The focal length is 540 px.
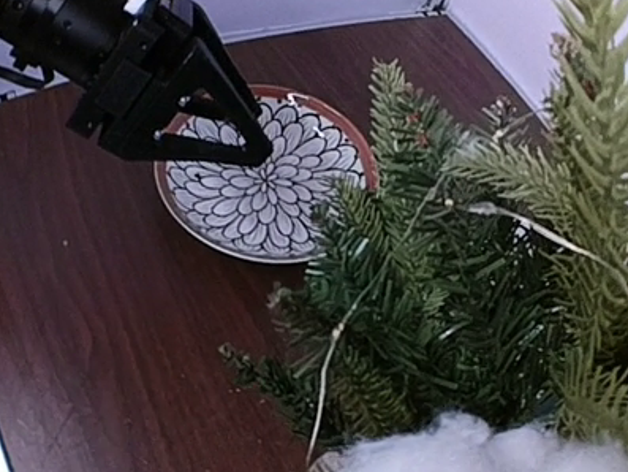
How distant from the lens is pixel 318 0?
2.269 feet

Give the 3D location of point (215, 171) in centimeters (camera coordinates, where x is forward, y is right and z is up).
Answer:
(49.8, -9.2, 6.1)

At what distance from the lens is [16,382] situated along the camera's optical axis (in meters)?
0.36

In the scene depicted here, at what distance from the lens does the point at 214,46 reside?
28.8cm

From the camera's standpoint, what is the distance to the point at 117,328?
408mm

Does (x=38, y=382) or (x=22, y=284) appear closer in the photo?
(x=38, y=382)

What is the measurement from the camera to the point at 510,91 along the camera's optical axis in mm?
692

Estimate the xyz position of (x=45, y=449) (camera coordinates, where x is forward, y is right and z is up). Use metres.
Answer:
(0.344, -0.202, -0.156)

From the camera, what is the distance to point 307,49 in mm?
638

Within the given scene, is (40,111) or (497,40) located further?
(497,40)

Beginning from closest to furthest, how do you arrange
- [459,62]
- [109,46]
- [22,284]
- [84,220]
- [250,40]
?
1. [109,46]
2. [22,284]
3. [84,220]
4. [250,40]
5. [459,62]

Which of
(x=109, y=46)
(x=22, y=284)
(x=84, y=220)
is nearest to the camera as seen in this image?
(x=109, y=46)

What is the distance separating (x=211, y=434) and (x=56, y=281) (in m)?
0.18

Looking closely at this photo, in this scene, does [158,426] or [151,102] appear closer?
[151,102]

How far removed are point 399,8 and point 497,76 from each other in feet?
0.64

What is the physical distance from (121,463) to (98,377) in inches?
2.73

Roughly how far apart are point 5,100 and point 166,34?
1.264 ft

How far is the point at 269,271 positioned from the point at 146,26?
0.28 metres

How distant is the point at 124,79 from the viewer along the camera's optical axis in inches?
8.64

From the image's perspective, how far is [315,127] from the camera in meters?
0.54

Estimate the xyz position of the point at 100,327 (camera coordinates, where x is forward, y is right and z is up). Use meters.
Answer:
(0.405, -0.172, -0.072)

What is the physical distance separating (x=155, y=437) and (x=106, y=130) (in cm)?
24.2

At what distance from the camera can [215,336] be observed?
0.42m
